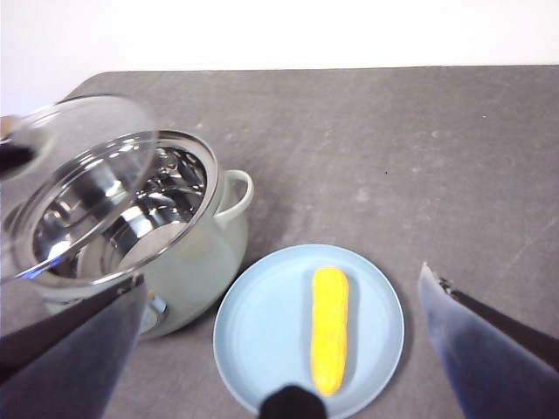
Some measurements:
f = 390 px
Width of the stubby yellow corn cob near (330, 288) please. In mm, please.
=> Probably around 33 mm.
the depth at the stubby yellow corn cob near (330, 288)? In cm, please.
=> 41.3 cm from the camera.
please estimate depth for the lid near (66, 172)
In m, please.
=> Roughly 0.473 m.
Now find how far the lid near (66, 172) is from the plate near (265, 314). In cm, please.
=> It comes to 29.0 cm.
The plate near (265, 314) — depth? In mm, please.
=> 444 mm from the camera.
